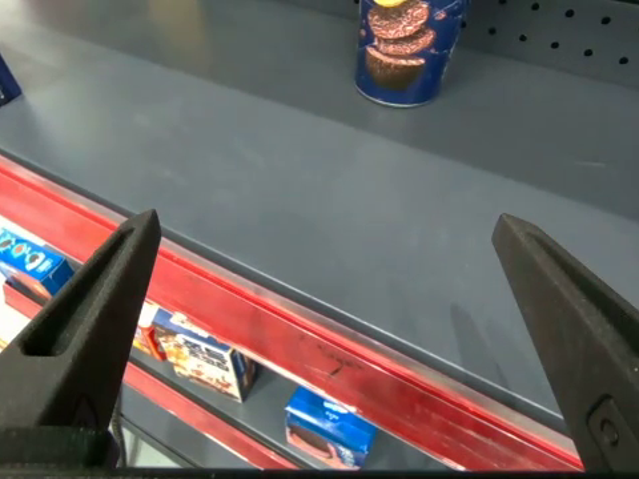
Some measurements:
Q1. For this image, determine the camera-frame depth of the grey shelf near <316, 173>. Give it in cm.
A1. The distance from the camera to the grey shelf near <316, 173> is 29.5 centimeters.

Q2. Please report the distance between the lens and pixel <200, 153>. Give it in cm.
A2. Measured from the camera, pixel <200, 153> is 30.2 centimeters away.

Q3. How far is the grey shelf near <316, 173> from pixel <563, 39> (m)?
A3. Measured point to point, the grey shelf near <316, 173> and pixel <563, 39> are 0.264 meters apart.

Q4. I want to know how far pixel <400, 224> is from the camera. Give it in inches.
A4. The camera is separated from pixel <400, 224> by 10.9 inches.

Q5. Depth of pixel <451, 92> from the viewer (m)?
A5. Along the camera's viewing axis, pixel <451, 92> is 0.347 meters out.

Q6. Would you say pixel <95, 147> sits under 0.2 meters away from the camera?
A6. no

